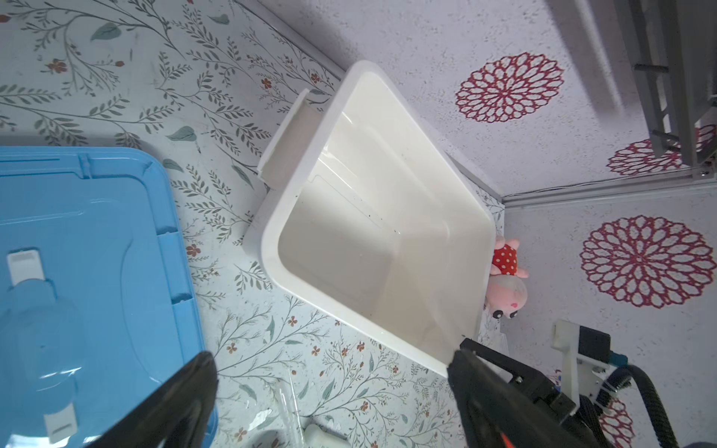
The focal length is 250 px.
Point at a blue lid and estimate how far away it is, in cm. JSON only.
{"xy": [101, 329], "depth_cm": 25.1}
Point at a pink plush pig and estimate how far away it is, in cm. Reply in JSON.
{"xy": [506, 293], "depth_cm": 64.3}
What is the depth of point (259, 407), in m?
0.34
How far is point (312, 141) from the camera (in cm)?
21.6
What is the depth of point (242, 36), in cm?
36.4
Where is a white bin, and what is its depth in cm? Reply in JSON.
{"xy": [372, 232], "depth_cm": 47.4}
